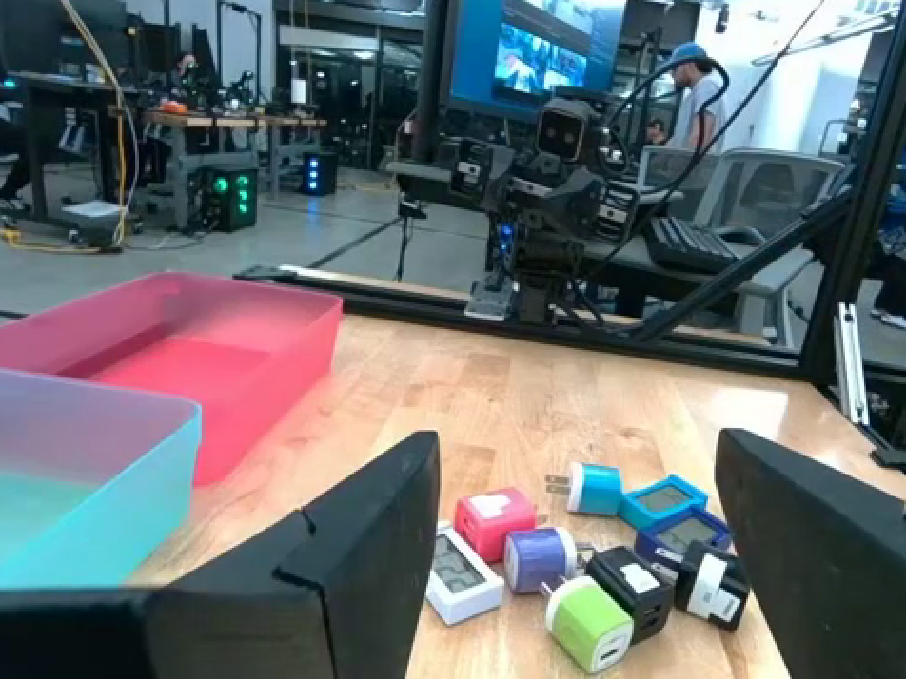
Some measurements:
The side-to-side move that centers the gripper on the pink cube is 2.3 cm left.
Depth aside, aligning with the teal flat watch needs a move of 9.0 cm right and 19.5 cm down.
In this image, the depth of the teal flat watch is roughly 42.8 cm.
